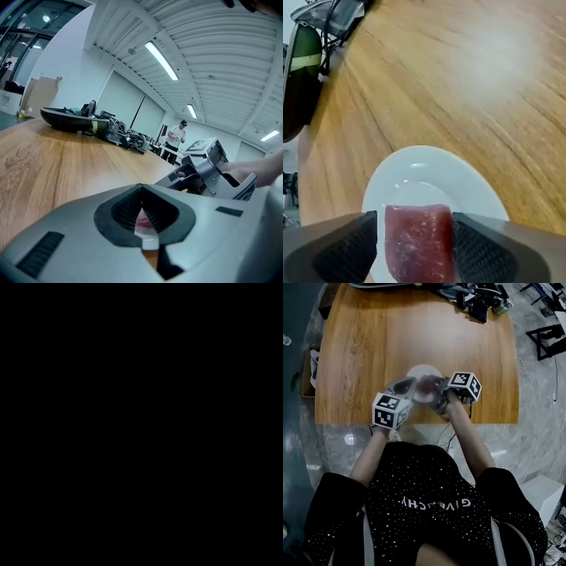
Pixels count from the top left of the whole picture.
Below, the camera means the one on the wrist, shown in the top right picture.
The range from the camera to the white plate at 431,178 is 0.122 m.
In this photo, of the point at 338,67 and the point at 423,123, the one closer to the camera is the point at 423,123.
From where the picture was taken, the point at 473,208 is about 0.097 m away.
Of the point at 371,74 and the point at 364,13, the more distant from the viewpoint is the point at 364,13.
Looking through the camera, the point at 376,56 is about 0.237 m away.
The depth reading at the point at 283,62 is 0.348 m.
